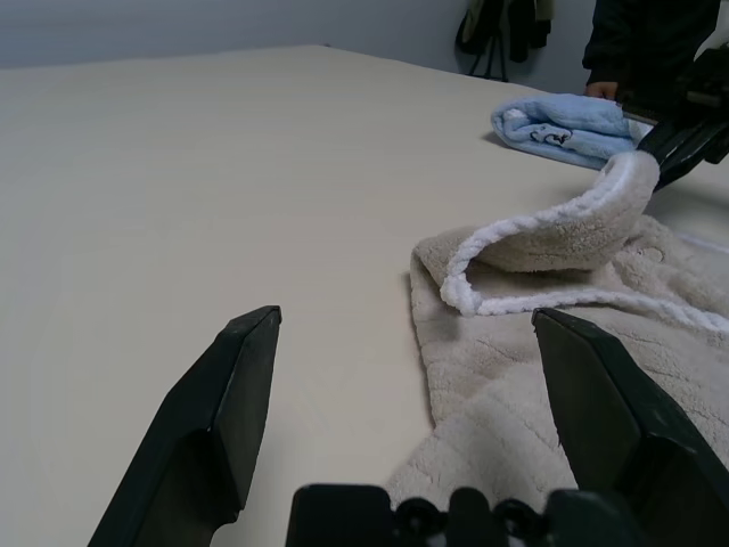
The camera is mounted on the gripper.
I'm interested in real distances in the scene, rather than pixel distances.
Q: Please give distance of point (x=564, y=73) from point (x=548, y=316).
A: around 2320 mm
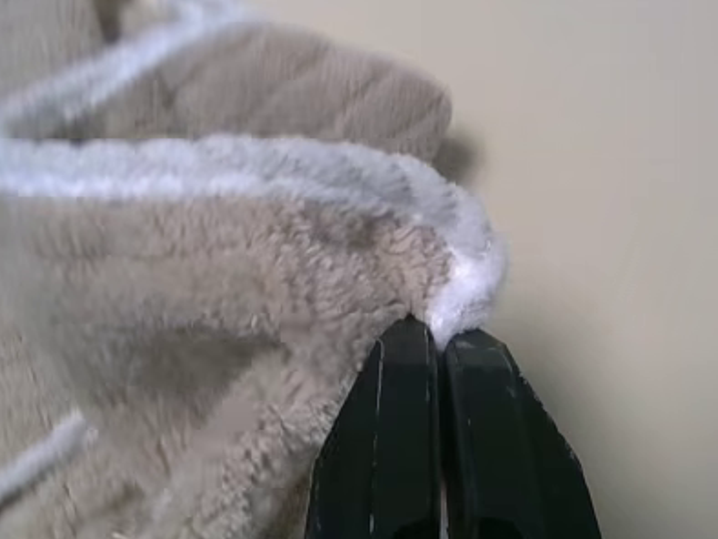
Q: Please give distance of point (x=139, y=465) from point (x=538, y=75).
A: around 156 mm
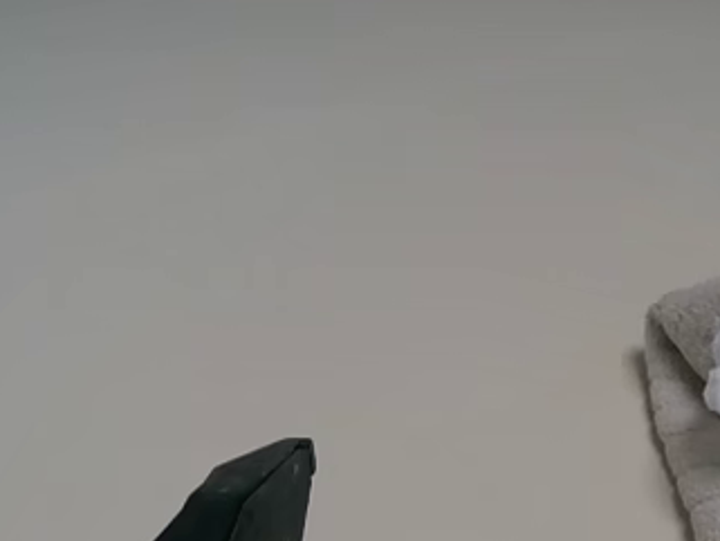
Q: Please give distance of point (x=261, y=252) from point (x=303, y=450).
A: around 270 mm
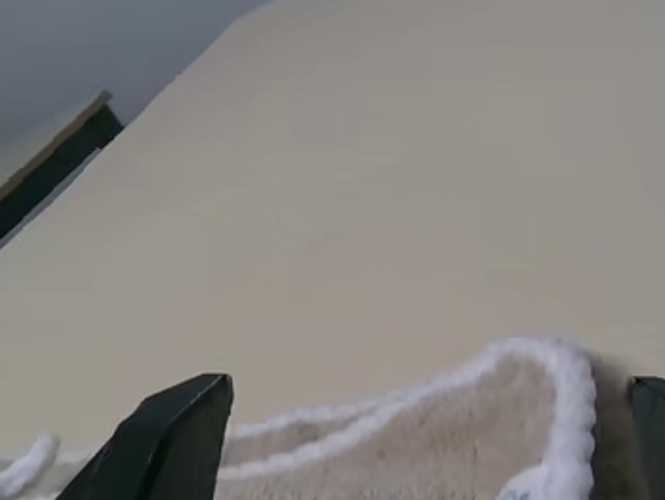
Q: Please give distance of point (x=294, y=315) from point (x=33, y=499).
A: around 135 mm
